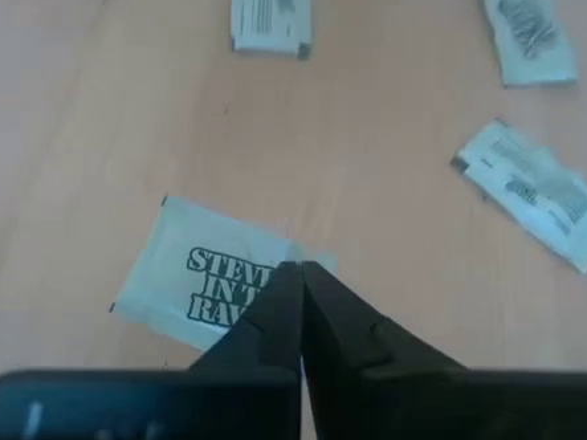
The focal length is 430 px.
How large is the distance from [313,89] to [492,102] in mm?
77

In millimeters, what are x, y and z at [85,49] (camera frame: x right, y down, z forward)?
(-84, -69, 166)

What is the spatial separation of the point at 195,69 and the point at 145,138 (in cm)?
3.7

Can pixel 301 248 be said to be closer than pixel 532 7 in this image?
Yes

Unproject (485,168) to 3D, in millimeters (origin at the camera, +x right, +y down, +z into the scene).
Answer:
(74, -20, 177)

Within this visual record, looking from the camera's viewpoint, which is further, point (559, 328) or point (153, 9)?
point (153, 9)

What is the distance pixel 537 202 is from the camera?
17.5 centimetres

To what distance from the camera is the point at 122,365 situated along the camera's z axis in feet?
0.415

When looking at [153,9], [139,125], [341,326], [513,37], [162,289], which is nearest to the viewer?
[341,326]

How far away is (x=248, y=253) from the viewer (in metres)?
0.146

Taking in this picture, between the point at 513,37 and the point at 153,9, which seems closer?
the point at 153,9

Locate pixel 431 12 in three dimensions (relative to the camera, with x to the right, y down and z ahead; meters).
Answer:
(0.063, -0.096, 0.206)

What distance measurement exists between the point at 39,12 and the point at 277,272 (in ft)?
0.515

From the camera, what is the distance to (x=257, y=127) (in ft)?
0.545

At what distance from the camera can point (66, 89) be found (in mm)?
158

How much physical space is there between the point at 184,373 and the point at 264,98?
14.9 cm

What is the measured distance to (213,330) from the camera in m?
0.134

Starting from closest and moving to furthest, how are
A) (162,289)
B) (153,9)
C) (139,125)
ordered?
(162,289) → (139,125) → (153,9)

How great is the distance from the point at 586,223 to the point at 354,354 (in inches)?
6.00

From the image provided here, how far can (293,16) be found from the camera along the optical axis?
188 millimetres

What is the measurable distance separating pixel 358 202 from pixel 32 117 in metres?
0.125

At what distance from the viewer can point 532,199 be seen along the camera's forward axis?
17.5cm

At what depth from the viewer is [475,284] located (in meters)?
0.159
